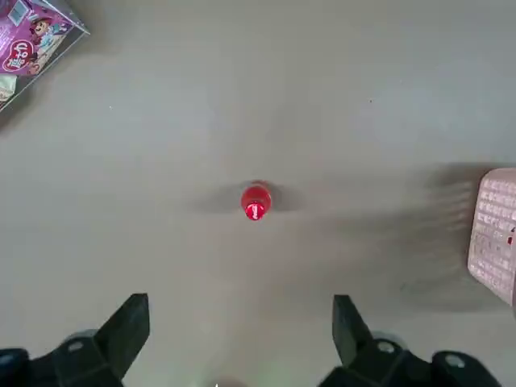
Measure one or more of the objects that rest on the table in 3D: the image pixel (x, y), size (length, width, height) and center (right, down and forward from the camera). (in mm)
1. red bottle: [256, 199], [46, 43, 164], [-1, 8, 557] mm

